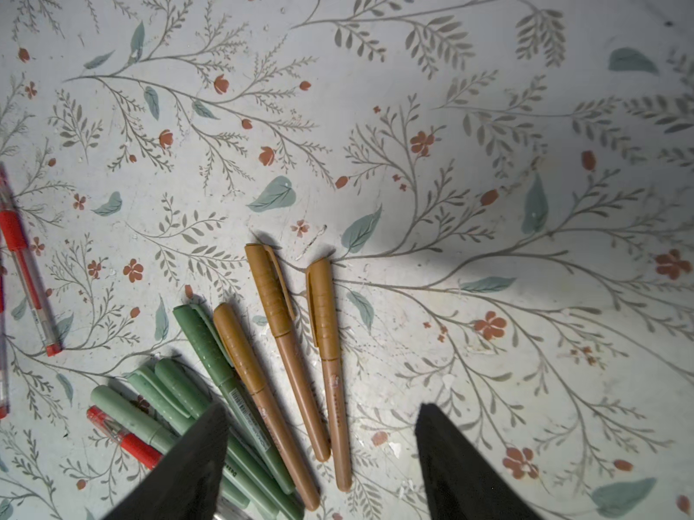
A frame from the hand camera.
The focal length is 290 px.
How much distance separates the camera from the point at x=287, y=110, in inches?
Somewhere near 7.2 inches.
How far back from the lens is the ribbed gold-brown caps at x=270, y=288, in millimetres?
The camera is 182 millimetres from the ribbed gold-brown caps at x=270, y=288.
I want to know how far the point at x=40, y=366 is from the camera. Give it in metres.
0.224 metres.
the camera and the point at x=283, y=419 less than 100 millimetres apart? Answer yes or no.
No
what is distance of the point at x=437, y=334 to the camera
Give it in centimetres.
I'd estimate 17.9 centimetres.
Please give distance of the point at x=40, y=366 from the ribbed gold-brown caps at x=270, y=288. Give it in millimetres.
roughly 219 millimetres
